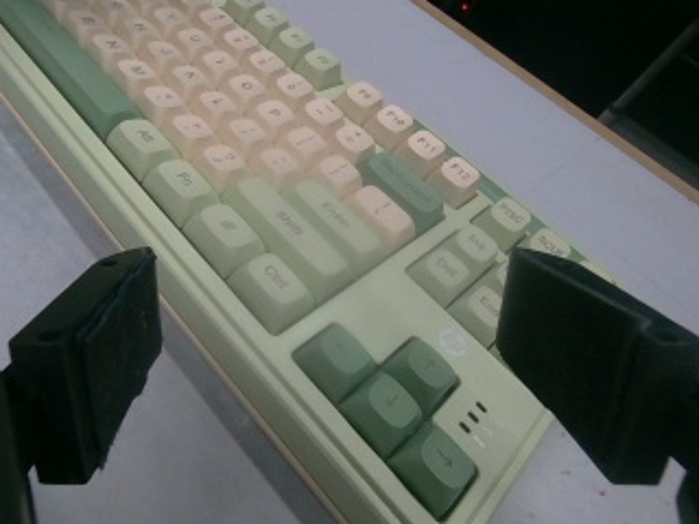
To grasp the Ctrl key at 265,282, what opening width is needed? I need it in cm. Approx. 2.2 centimeters
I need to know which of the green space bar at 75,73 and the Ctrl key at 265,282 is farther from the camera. The green space bar
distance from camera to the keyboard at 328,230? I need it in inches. Approx. 6.4 inches
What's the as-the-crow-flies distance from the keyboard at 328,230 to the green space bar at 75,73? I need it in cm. Approx. 11.2 centimeters
